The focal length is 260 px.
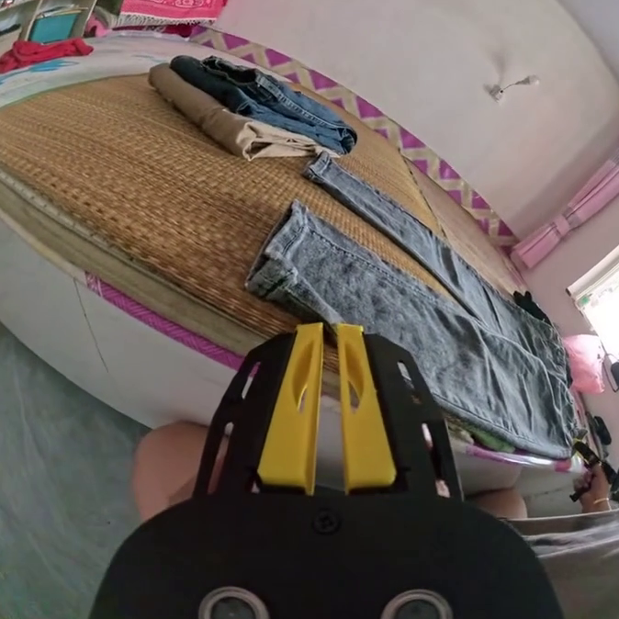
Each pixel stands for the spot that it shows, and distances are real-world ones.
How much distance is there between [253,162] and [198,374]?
356mm

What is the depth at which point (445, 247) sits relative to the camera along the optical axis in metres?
0.675

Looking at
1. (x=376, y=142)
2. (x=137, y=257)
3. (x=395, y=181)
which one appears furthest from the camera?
(x=376, y=142)

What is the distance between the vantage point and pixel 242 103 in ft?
1.206

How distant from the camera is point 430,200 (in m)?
1.115

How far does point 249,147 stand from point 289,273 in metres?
0.310

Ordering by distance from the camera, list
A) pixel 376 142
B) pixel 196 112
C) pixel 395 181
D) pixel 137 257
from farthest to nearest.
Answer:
pixel 376 142
pixel 395 181
pixel 196 112
pixel 137 257

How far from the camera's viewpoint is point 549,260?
1.803m

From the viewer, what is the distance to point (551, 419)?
52.1 centimetres

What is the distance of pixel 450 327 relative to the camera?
41.1 centimetres

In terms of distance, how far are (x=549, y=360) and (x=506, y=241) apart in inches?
85.44

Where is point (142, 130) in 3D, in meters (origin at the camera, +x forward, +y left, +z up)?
(0.318, 0.278, 0.292)

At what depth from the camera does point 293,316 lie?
247 mm

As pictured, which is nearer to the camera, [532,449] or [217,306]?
[217,306]

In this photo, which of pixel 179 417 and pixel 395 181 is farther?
pixel 395 181

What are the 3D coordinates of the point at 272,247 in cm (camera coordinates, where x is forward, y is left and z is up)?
(28.0, 4.1, 6.8)

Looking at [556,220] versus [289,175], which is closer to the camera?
[289,175]

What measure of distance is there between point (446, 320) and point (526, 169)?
8.597 feet

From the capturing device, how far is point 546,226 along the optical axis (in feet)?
5.761

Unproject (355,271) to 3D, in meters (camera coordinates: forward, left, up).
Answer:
(0.350, -0.063, 0.053)

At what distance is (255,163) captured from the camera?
1.340 ft

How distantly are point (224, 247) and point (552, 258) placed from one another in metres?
2.883

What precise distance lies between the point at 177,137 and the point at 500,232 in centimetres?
295.5
